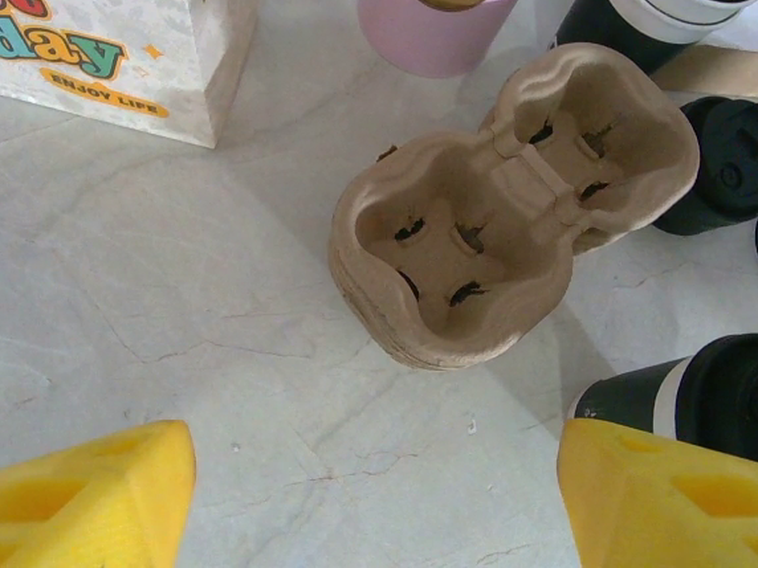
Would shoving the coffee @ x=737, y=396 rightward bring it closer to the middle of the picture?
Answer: no
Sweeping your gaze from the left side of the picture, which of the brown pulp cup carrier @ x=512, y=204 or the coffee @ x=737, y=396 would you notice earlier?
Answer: the brown pulp cup carrier
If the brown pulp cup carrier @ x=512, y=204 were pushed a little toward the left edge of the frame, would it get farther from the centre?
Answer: no
